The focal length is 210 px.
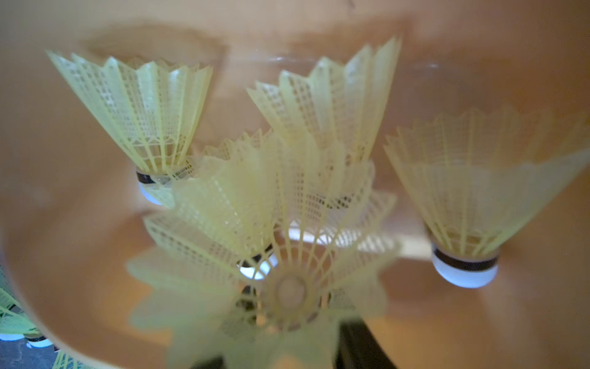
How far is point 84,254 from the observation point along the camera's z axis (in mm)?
123

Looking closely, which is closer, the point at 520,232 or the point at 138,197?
the point at 520,232

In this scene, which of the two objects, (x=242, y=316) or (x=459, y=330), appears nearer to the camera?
(x=242, y=316)

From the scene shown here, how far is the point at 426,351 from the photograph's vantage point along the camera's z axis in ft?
0.35

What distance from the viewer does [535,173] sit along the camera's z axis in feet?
0.20

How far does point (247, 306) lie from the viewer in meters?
0.08

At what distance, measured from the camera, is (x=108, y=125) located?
104mm

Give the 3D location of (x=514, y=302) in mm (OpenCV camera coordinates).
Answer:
(99, 50, 91)

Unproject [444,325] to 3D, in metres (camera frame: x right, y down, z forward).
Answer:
(0.084, 0.074, 0.113)

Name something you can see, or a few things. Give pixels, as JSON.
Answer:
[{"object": "blurred shuttlecock", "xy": [291, 288]}]

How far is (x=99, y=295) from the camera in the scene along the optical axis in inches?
4.70

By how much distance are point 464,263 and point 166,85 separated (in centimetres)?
16.0

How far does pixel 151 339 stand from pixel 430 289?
160 millimetres

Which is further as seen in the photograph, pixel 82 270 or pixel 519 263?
pixel 82 270

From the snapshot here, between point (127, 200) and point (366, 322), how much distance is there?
0.18 metres

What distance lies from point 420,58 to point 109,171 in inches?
7.59

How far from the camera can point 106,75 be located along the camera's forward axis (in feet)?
0.31

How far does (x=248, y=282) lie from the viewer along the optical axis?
0.09m
